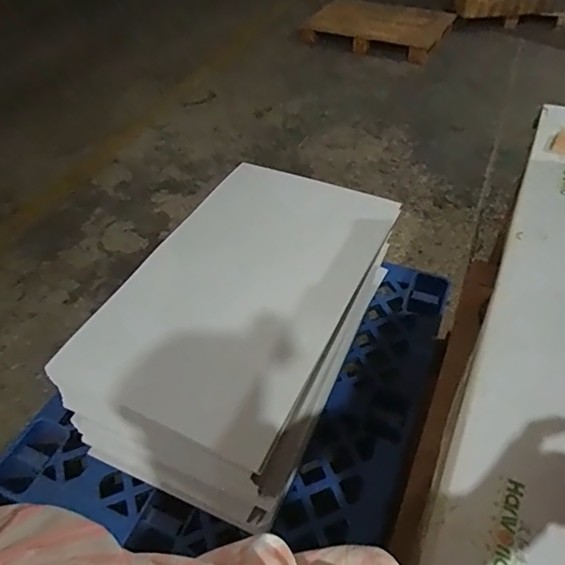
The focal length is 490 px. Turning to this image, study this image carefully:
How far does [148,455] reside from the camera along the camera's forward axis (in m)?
1.107

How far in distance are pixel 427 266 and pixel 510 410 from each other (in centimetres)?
136.8

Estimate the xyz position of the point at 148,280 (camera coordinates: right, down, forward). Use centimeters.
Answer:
(-31.6, -0.5, 115.5)

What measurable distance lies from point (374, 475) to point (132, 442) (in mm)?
589

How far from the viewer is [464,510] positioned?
1.628 ft

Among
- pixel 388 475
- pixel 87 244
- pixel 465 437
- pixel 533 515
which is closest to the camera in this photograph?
pixel 533 515

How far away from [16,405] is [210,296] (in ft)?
2.536

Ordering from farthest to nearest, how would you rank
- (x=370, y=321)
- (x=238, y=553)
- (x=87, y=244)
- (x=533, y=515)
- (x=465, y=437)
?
1. (x=87, y=244)
2. (x=370, y=321)
3. (x=465, y=437)
4. (x=533, y=515)
5. (x=238, y=553)

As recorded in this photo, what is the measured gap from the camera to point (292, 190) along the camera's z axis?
4.358 ft

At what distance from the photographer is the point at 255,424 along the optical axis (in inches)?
36.11

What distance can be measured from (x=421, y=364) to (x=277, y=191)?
62.4 centimetres

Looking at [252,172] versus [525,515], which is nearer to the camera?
[525,515]

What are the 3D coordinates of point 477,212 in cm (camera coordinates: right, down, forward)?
(83.1, -30.0, 209.2)

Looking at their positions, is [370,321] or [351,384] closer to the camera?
[351,384]

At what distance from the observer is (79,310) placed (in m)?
1.747

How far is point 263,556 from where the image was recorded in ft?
1.143

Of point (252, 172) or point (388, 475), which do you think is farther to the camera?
point (252, 172)

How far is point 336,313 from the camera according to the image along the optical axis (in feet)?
3.621

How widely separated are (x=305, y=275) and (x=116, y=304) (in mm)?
446

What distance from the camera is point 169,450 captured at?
1.006 meters

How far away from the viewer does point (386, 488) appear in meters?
1.183

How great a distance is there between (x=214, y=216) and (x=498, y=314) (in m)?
0.807

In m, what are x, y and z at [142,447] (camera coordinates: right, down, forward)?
(-0.315, 0.371, 1.097)
